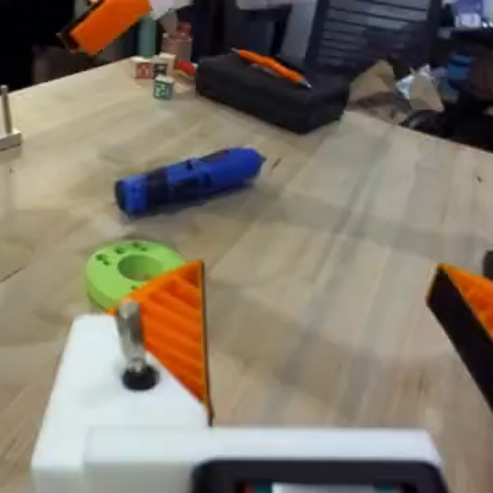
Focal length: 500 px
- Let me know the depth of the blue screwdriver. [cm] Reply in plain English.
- Roughly 55.0 cm.
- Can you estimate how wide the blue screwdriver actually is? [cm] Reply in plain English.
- roughly 4.6 cm
